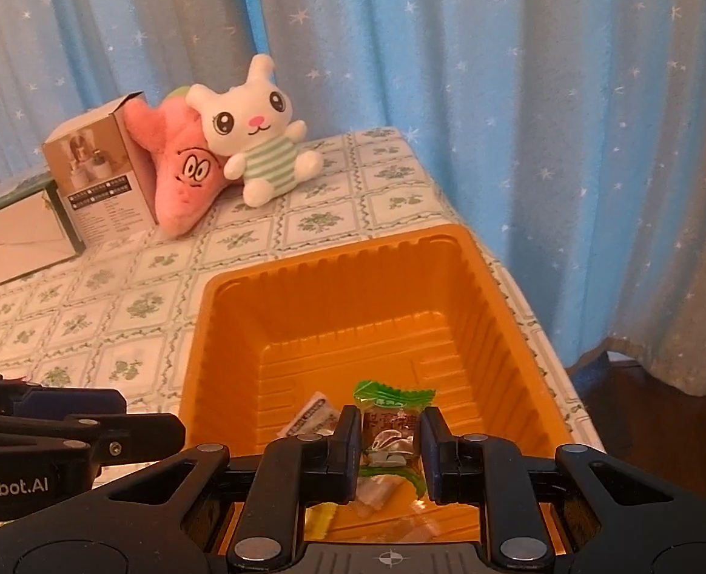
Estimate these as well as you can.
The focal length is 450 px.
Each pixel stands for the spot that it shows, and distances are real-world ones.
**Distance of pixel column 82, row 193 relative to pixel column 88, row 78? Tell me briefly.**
Around 44.0 centimetres.

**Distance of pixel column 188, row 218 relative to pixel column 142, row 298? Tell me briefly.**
Around 12.7 centimetres.

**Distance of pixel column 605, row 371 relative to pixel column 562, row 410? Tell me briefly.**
Around 104.1 centimetres.

